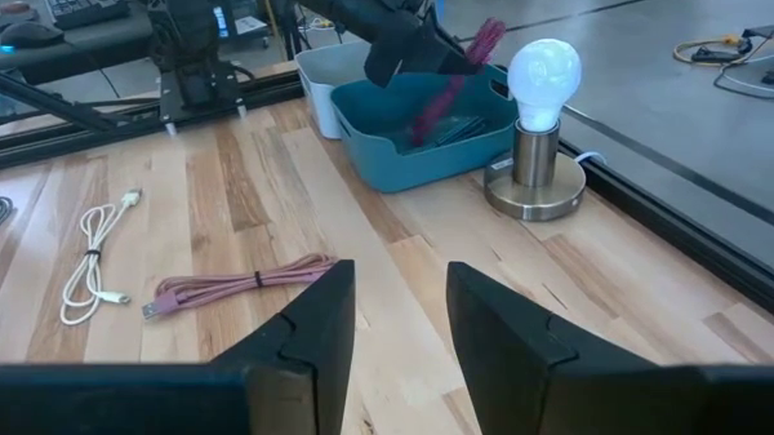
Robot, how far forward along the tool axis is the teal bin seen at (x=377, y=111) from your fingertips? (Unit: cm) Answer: Roughly 44.0 centimetres
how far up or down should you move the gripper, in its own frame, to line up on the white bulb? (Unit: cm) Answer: Up 4.2 centimetres
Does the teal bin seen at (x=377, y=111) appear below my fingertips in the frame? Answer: No
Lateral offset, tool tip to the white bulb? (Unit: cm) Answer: Right 13.7 centimetres
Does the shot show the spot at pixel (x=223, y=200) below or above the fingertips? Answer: Above
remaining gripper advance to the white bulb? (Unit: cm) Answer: Roughly 26.0 centimetres
